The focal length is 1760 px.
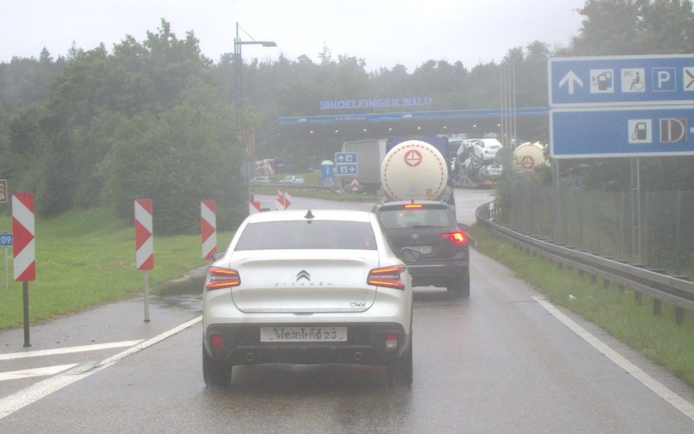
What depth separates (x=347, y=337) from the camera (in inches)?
539

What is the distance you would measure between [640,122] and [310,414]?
108ft

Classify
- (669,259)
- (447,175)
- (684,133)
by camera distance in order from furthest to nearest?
1. (447,175)
2. (684,133)
3. (669,259)

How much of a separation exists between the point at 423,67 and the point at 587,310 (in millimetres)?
28387

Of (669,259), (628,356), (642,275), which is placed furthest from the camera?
(669,259)

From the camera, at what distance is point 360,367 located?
1377 centimetres

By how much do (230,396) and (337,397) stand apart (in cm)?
83

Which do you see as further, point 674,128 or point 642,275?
point 674,128

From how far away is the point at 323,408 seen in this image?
1366 centimetres

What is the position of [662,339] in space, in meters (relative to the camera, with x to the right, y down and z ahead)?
(3.53, 1.35, 19.67)

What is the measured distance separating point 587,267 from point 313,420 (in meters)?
22.2

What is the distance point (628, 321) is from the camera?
2235cm

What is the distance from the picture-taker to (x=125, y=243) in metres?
24.9

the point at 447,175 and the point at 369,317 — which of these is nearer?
the point at 369,317

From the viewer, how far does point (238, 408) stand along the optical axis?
13.6 m

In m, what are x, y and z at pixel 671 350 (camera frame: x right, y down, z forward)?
(3.39, 1.39, 18.39)

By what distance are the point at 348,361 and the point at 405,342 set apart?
480 mm

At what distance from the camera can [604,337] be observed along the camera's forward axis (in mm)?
20521

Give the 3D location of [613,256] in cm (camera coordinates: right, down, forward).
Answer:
(472, 69, 3113)

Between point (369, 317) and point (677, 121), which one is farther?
point (677, 121)

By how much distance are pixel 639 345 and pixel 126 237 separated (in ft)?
27.6

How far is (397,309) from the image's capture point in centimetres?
1383

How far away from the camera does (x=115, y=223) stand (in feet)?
66.8
